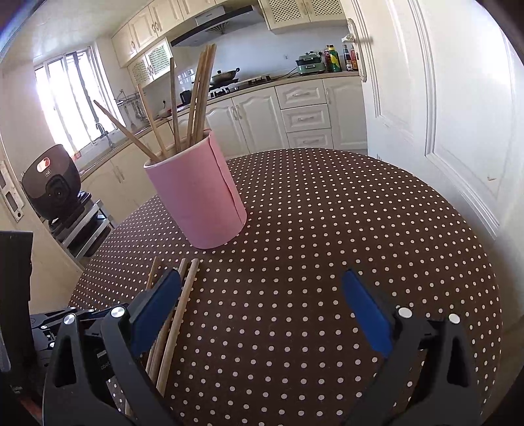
Is the pink cup @ (193, 183) narrow enough to grasp if the fingers open to 1.3 inches?
Nope.
If the dark polka-dot cloth @ (271, 346) were slid to the pink cup @ (193, 183), which way would it move in the image, down or up?
Up.
